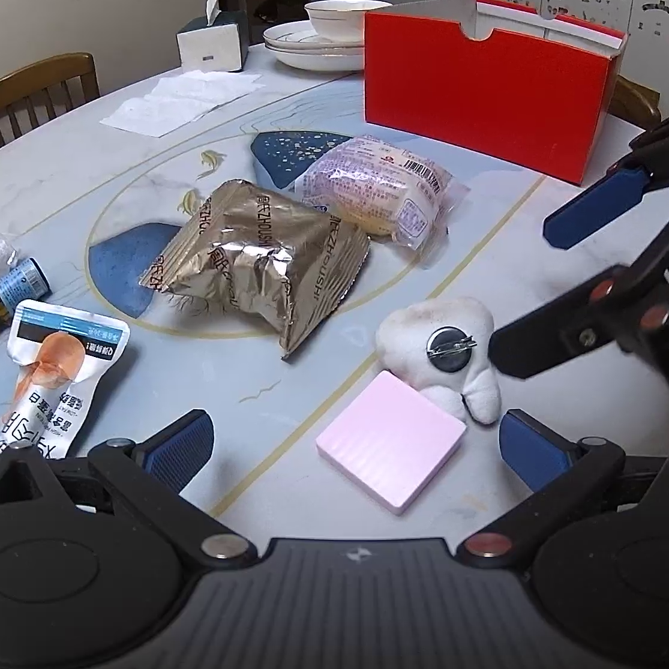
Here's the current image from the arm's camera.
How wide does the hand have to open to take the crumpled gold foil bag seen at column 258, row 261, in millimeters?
91
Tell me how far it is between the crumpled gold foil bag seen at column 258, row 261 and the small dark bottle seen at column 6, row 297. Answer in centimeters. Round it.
17
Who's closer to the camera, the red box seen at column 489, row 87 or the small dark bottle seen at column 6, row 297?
small dark bottle
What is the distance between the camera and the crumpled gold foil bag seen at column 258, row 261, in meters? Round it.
0.19
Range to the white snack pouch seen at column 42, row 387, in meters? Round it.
0.17
